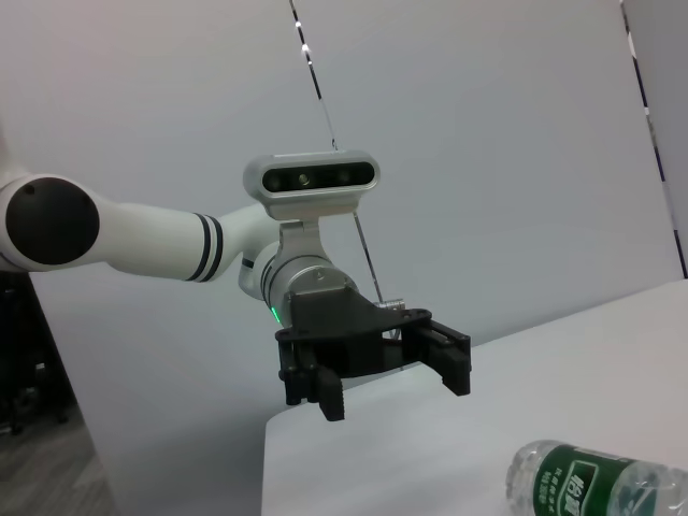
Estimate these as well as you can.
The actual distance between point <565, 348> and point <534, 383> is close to 9 cm.
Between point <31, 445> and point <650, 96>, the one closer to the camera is point <650, 96>.
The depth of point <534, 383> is 70 cm.
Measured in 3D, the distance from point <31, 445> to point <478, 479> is 250 cm.
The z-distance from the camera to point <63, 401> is 278 cm.
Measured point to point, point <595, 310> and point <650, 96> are 29 cm apart.
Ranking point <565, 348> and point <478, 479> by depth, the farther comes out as point <565, 348>.
